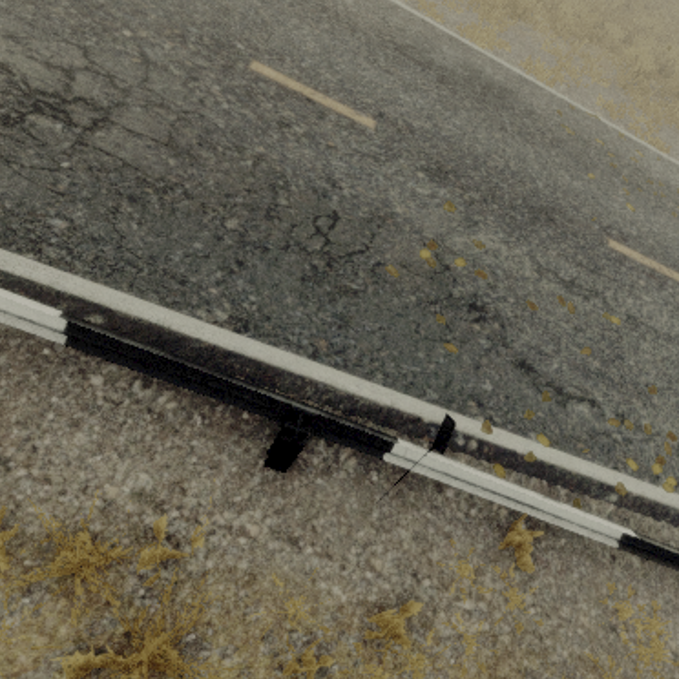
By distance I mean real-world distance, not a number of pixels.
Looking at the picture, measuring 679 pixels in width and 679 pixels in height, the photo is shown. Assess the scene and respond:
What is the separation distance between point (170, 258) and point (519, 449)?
141 inches

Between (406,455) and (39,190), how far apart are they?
367 centimetres

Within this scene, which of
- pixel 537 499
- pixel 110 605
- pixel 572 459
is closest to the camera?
pixel 110 605

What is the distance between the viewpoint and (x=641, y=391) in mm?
6317

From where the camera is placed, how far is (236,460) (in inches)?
182

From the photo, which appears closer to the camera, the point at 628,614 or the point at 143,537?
the point at 143,537

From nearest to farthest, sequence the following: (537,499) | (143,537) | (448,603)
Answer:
(143,537)
(448,603)
(537,499)

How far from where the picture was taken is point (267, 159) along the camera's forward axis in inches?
251

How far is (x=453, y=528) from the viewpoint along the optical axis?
15.9 ft

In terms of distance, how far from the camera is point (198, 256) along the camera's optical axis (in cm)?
543

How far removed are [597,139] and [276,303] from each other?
6.97 metres

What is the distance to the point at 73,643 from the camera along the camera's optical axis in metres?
3.65

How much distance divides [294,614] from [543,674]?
2.11 meters

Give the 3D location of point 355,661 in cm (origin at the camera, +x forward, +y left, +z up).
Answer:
(399, -12, -232)

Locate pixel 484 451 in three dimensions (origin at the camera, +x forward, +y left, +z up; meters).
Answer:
(5.29, -1.38, -1.07)

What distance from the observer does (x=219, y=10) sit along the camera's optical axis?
24.9ft

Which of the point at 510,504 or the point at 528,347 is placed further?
the point at 528,347

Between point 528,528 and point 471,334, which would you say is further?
point 471,334

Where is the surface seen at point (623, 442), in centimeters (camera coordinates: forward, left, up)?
(581, -305, -111)

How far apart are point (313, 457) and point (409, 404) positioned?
104 cm

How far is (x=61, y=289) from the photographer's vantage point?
4.89 meters

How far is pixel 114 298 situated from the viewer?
498 centimetres

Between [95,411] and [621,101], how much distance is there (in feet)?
37.1
